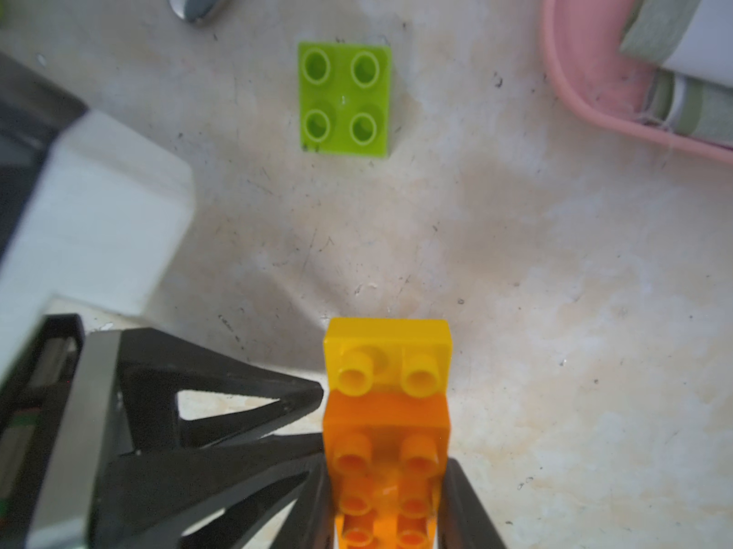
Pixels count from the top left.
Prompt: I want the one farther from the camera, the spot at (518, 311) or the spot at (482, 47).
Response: The spot at (518, 311).

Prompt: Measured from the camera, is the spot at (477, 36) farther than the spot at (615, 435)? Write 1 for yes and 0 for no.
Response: 0

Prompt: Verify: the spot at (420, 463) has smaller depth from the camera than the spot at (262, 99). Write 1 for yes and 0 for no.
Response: 1

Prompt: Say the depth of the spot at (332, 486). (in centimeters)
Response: About 8.2 cm.

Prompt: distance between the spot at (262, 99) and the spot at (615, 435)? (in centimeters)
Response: About 23.3 cm.

